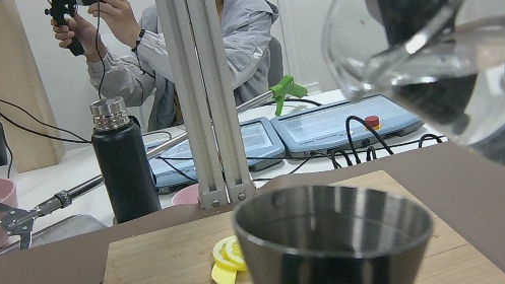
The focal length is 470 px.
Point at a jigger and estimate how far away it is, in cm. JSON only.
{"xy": [343, 263], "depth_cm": 11.7}
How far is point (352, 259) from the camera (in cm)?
11.7
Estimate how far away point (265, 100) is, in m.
1.093
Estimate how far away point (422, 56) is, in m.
0.120
